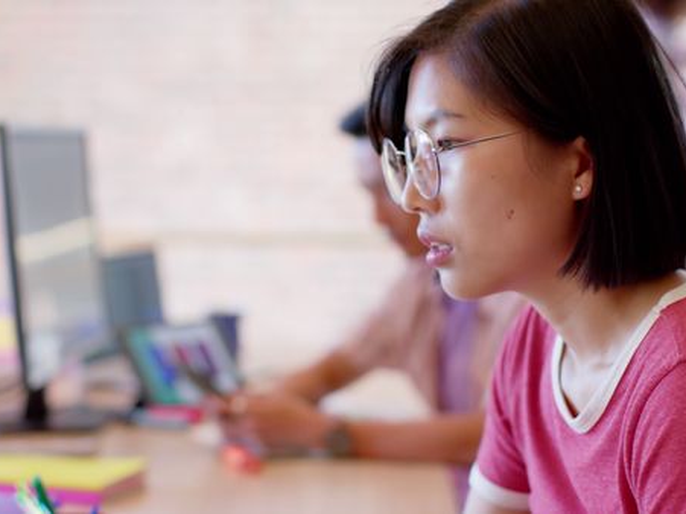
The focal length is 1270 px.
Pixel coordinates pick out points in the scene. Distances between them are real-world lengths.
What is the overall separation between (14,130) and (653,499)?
4.73 feet

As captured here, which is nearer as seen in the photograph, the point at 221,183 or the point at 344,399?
the point at 344,399

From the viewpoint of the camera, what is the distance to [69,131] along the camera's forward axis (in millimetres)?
2484

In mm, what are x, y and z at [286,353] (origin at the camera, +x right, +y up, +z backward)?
(-153, -263, -3452)

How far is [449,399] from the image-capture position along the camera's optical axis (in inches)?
94.8

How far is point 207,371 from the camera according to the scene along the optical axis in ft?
8.37

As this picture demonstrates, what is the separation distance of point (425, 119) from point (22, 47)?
4.27 metres

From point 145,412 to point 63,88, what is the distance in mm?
2968

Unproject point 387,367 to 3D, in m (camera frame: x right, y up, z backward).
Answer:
(0.09, -0.22, -2.56)

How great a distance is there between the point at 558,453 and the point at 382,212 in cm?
105

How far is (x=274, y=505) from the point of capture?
1826 millimetres

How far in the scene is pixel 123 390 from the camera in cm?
274

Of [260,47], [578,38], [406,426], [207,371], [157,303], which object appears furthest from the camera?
[260,47]

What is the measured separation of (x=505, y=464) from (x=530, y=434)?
0.10m

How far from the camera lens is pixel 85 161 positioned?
2.60 m

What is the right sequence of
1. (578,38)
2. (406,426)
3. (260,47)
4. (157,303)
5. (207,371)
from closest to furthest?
(578,38) → (406,426) → (207,371) → (157,303) → (260,47)

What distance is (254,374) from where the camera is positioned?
2967 mm

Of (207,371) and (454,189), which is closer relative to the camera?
(454,189)

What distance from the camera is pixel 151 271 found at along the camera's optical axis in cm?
304

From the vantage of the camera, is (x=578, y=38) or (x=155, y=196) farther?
(x=155, y=196)

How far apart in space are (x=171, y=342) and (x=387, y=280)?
9.14ft

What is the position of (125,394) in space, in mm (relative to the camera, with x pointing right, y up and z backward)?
(-462, -292, -2692)

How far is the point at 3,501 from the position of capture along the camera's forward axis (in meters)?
1.62
